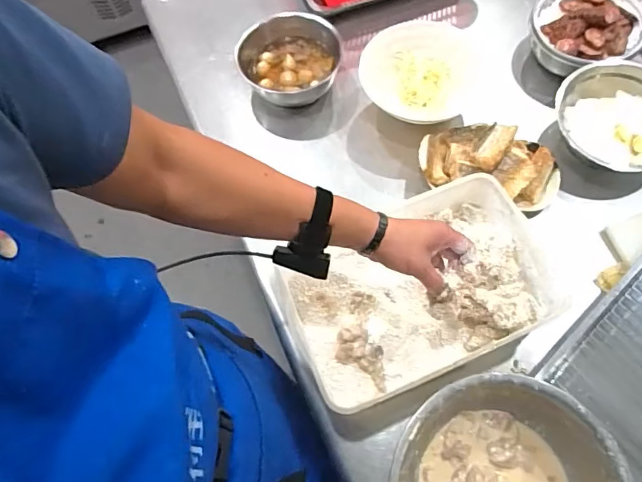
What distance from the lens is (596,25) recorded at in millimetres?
814

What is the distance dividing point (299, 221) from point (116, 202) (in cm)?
17.9

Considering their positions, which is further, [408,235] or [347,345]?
[347,345]

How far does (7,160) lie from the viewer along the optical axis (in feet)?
0.82

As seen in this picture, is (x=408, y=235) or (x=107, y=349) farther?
(x=408, y=235)

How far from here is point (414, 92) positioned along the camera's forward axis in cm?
84.8

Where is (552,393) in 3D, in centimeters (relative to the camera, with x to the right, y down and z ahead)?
(28.8, 19.0, 55.6)

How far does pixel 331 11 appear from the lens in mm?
973

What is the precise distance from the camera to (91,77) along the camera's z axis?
0.34m

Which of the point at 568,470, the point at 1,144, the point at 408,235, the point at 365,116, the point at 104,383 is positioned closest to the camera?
the point at 1,144

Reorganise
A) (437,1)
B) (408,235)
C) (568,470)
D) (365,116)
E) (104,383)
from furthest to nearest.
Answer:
(437,1) > (365,116) > (568,470) > (408,235) > (104,383)

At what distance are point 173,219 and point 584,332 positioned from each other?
57.3 centimetres

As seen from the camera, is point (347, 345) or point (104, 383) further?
point (347, 345)

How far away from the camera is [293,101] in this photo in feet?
2.84

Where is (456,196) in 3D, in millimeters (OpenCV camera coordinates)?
(214, -70, 715)

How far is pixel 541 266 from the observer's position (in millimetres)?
655

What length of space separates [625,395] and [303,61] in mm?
792

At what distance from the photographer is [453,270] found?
57.7 centimetres

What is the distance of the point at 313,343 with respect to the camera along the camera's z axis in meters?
0.68

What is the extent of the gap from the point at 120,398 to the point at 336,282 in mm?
445

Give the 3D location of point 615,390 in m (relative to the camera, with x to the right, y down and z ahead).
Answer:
(0.425, 0.216, 0.639)

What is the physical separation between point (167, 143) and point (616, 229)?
0.67 metres

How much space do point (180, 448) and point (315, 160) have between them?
0.62 meters
